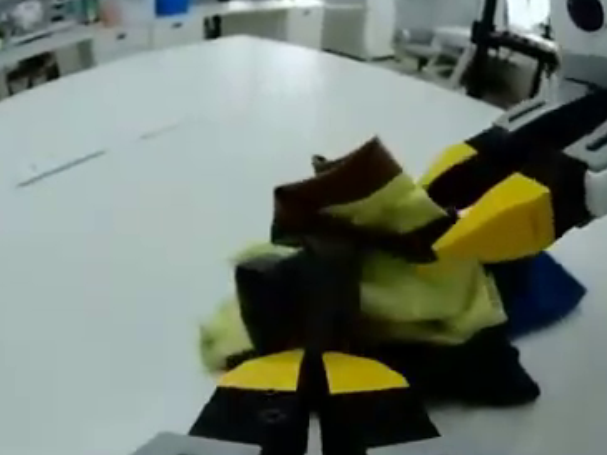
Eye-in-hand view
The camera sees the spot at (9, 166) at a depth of 365 millimeters.
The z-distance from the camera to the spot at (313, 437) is 158 millimeters.
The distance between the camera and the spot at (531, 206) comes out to 112 millimeters.
